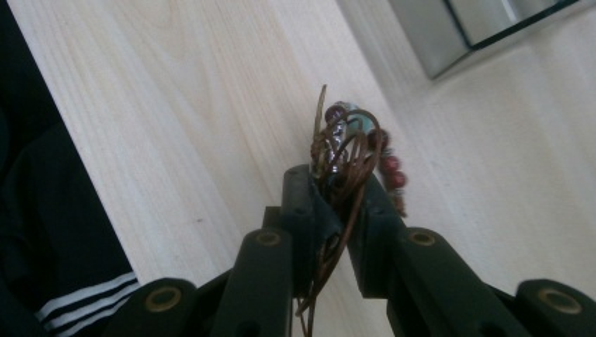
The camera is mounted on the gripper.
Input: Is the dark striped sleeve located at (78, 295) in excess of 360 millimetres from the lens?
Output: no
Input: Range to the point at (121, 131)? Roughly is fine.
Output: about 140 millimetres
Input: What's the straight distance from the dark striped sleeve located at (78, 295) over to the point at (51, 295)? Roughly is fine.
Output: about 18 millimetres
Input: How far is the point at (437, 91) from where the picture was taken? Roughly is fine.
Output: about 133 millimetres
Input: What's the depth of the point at (26, 37) in this frame? Roughly is fine.
Output: about 142 millimetres
Input: Need depth of the point at (567, 282) from the camera. Roughly is fine.
Output: about 131 millimetres
Input: Length of the straight line joining the point at (437, 91) and the point at (26, 37)? Roughly is fine.
Output: about 190 millimetres
